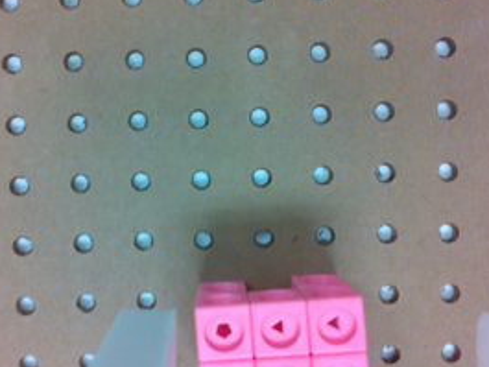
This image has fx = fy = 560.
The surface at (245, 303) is 4 cm above the table.
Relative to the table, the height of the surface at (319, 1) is 0 cm.
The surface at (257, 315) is 4 cm above the table.
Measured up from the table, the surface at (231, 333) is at 4 cm.
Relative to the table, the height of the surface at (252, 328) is 4 cm.
